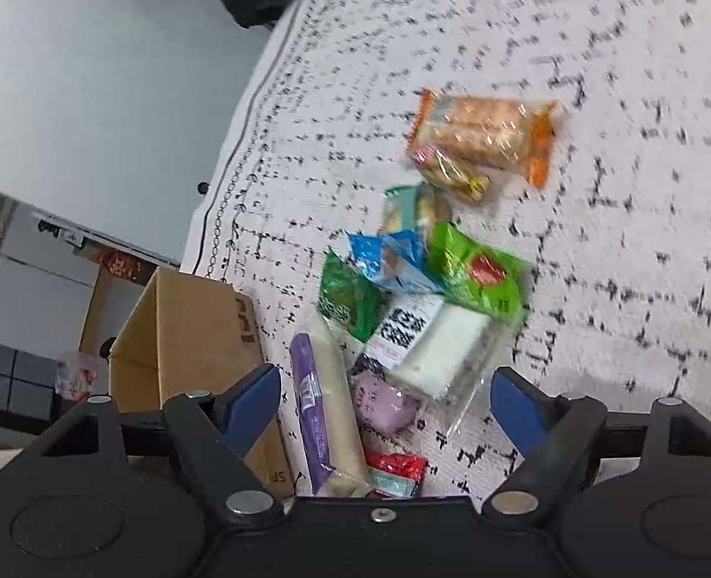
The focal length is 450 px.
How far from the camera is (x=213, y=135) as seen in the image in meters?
1.438

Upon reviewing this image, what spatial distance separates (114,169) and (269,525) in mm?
1451

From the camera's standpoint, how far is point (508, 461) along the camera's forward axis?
7.86 inches

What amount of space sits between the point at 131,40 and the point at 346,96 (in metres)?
1.227

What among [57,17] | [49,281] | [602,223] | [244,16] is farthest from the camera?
[49,281]

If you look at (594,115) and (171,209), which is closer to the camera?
(594,115)

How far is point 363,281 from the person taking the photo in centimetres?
28.1

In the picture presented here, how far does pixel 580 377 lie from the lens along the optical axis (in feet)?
0.603

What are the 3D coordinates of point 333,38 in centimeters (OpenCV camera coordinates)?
(-2.7, -26.4, 42.6)

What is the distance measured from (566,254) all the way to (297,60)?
0.397m

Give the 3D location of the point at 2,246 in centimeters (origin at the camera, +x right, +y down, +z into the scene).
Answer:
(-192.0, -19.2, 188.0)

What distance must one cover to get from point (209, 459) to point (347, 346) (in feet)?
0.801

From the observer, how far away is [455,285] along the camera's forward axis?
0.732ft

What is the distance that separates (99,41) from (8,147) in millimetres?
431

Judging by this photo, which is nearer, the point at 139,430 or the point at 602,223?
the point at 139,430

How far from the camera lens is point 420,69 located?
31.8cm

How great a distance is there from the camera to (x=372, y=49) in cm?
37.0

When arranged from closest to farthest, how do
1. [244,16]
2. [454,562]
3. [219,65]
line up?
[454,562] → [244,16] → [219,65]

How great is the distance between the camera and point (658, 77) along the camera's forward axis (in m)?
0.178

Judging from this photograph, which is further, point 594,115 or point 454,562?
point 594,115

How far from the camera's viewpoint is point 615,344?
6.89 inches

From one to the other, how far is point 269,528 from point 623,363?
6.80 inches

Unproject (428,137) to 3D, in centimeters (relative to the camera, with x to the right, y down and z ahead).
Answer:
(4.5, -9.4, 26.8)
